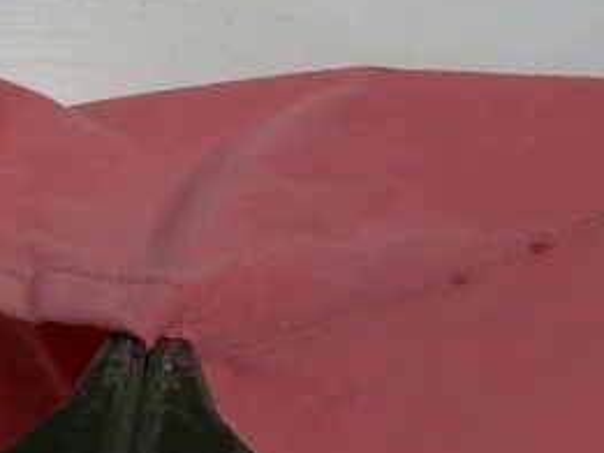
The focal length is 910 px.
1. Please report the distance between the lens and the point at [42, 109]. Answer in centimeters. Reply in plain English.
The depth of the point at [42, 109] is 25.5 cm.
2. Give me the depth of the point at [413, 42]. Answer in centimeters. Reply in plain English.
Judging by eye, the point at [413, 42] is 35.9 cm from the camera.
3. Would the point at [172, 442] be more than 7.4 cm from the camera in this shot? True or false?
True
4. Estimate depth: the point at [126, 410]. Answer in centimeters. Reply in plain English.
In camera coordinates, the point at [126, 410] has a depth of 10.5 cm.
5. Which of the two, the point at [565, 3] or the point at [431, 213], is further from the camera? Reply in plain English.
Of the point at [565, 3] and the point at [431, 213], the camera is farther from the point at [565, 3].
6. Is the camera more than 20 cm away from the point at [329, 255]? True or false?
True
